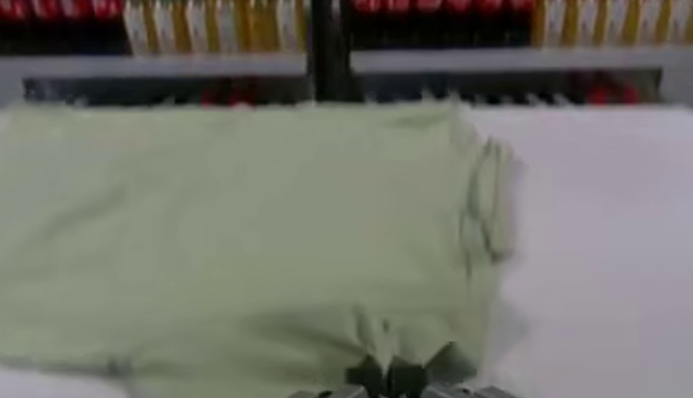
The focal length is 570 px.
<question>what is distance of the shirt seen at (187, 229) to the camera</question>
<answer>0.434 m.</answer>
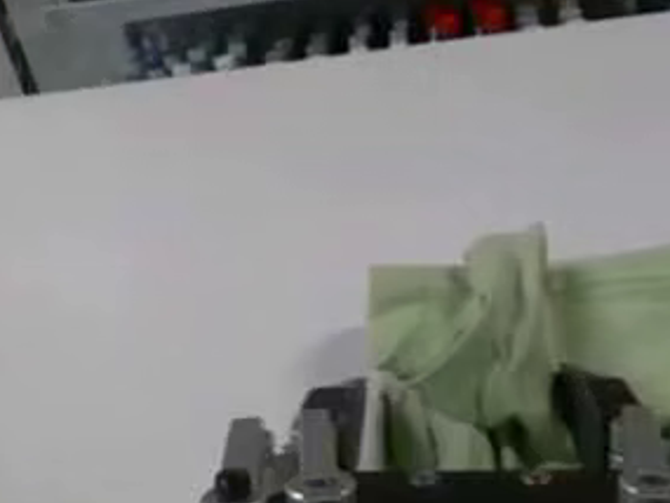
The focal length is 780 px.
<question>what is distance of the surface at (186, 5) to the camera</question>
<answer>1.255 m.</answer>
